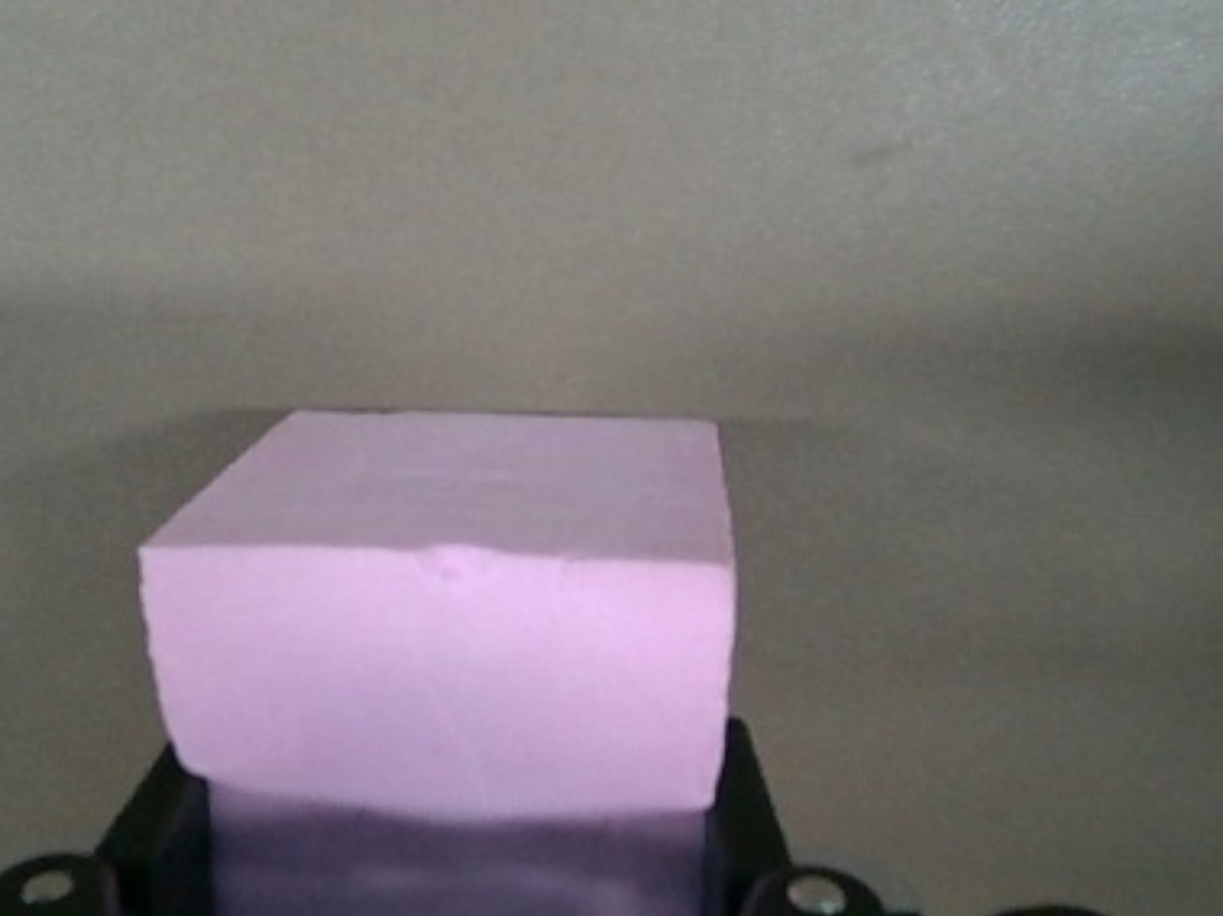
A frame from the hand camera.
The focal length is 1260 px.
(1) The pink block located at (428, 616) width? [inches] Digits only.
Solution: 2.4
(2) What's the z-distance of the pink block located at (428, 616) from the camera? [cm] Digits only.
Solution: 12.9
